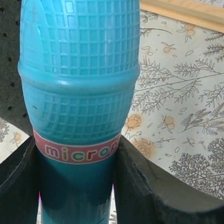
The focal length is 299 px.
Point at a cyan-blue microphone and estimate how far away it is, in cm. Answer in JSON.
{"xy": [80, 51], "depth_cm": 9.2}
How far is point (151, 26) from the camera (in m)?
0.418
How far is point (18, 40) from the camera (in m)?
0.268
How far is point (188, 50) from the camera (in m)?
0.386
